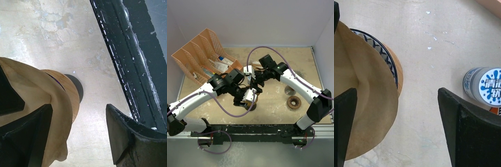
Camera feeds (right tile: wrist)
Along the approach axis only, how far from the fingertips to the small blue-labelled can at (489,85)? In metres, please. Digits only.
0.064
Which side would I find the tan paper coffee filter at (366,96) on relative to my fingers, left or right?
left
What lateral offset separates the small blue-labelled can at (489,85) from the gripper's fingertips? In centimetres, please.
right: 14.6
